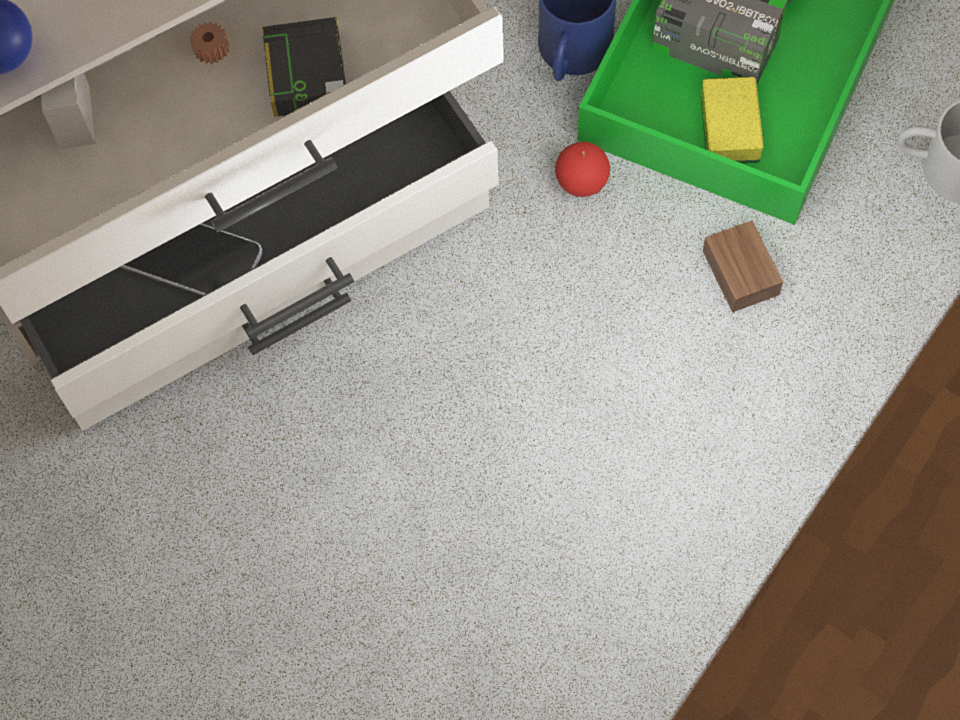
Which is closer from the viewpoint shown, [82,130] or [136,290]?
[82,130]

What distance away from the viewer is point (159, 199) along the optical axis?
1591mm

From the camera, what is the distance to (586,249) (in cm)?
204.8

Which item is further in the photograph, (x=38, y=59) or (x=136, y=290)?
(x=136, y=290)

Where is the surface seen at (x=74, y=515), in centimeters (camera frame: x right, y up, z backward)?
(-42.1, -16.2, -194.5)

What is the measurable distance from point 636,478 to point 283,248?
438 mm

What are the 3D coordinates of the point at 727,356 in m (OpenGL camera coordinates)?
(0.264, 0.004, -1.994)

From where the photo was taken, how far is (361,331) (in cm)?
201.7

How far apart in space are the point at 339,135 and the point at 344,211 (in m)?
0.30

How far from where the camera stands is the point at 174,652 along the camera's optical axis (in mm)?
1885

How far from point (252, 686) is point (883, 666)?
1247 mm

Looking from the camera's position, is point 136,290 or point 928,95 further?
point 928,95

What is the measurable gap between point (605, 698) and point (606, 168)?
1.883 feet

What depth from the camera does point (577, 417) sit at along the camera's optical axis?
1.97 meters

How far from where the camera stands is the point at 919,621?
2816 mm

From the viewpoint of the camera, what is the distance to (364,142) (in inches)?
78.43

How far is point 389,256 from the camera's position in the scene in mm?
2025
